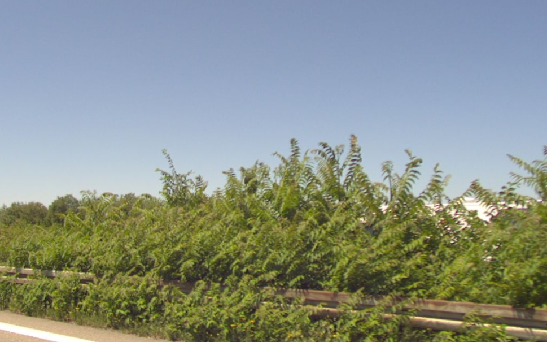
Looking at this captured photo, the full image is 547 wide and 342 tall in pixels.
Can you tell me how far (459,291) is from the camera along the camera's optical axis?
228 inches

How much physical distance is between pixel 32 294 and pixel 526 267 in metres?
8.01

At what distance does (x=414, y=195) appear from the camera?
7604mm

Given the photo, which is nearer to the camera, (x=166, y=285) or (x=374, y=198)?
(x=374, y=198)

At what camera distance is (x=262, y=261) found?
7.35 metres

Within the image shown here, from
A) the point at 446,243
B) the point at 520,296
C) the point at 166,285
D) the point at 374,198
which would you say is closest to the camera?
the point at 520,296

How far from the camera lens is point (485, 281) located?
604 cm

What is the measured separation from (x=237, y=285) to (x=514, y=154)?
148 inches

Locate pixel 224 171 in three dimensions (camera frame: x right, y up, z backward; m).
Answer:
(-0.81, 0.00, -9.35)

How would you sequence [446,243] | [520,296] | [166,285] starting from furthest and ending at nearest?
[166,285], [446,243], [520,296]

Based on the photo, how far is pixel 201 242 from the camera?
8.01 m

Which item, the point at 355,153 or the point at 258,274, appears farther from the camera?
the point at 355,153

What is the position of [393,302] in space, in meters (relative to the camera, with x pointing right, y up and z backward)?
(1.23, -1.33, -5.92)

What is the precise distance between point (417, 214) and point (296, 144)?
2.06 meters

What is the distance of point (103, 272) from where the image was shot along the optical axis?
878 cm

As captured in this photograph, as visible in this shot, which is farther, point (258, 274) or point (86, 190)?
point (86, 190)

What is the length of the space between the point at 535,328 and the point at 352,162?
153 inches

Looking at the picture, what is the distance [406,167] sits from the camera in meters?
7.46

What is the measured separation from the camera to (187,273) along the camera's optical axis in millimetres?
7647

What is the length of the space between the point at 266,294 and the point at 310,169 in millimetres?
1995

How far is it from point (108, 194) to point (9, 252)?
226cm

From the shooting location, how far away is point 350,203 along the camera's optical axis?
297 inches

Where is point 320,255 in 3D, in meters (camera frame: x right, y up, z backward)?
(0.56, -0.99, -6.83)
